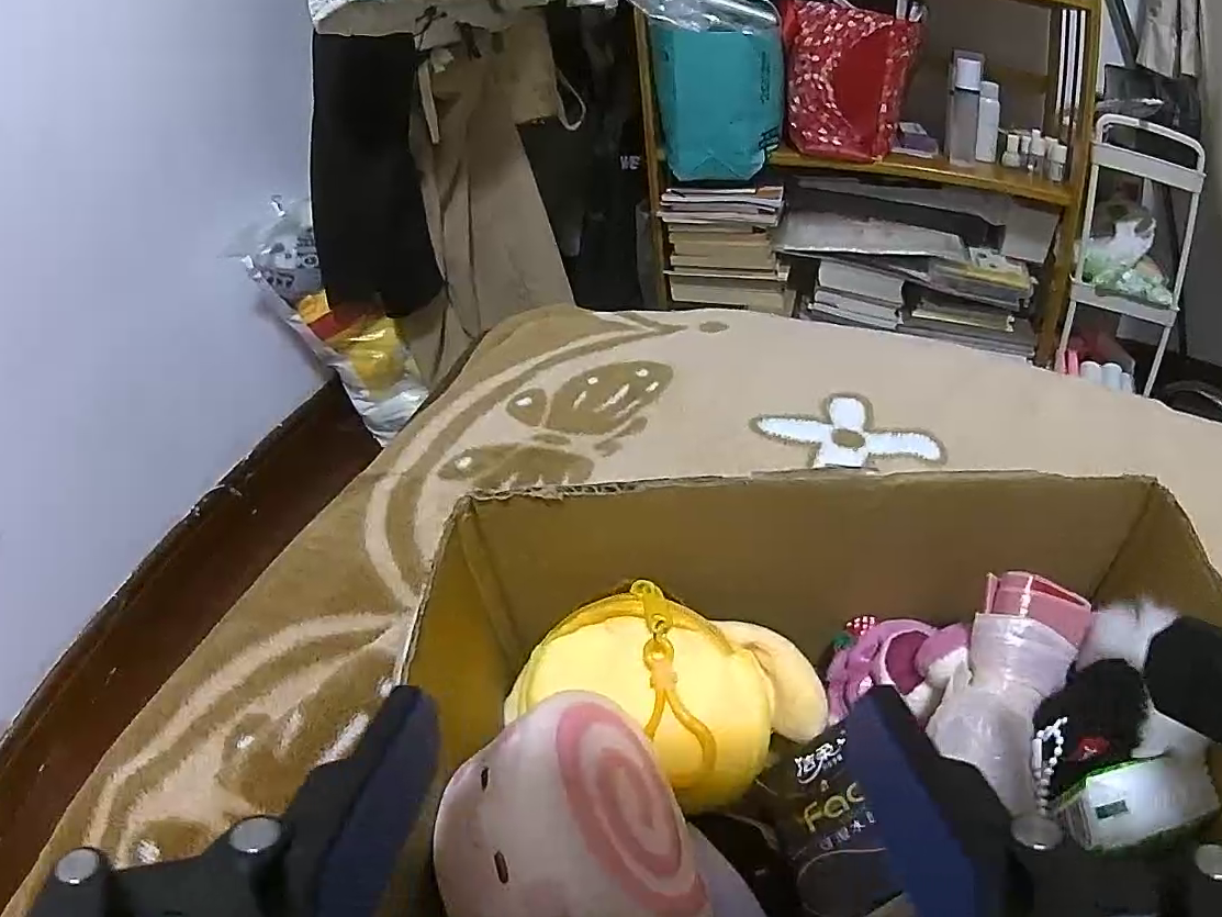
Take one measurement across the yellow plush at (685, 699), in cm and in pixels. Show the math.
Physical size ≈ 7.8 cm
Edges: (550, 632), (768, 741)
Size in the image = √((768 - 550)² + (741 - 632)²) = 244 px
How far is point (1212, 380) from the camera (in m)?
1.026
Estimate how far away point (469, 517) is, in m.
0.202
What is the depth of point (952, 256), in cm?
95.2
